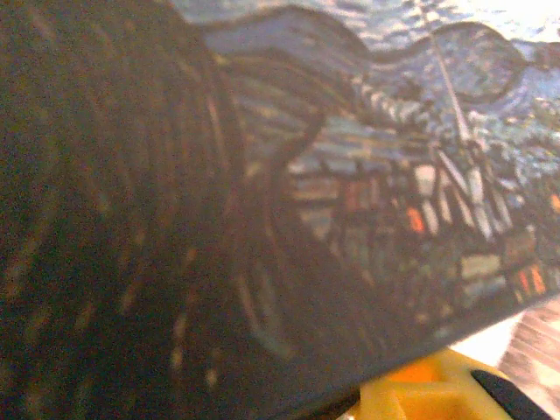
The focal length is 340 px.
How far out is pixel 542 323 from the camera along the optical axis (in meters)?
0.627

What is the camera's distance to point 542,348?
618mm

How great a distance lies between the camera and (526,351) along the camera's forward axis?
2.078 ft

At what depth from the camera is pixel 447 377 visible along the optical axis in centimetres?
6.1

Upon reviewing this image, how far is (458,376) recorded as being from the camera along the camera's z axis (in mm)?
61
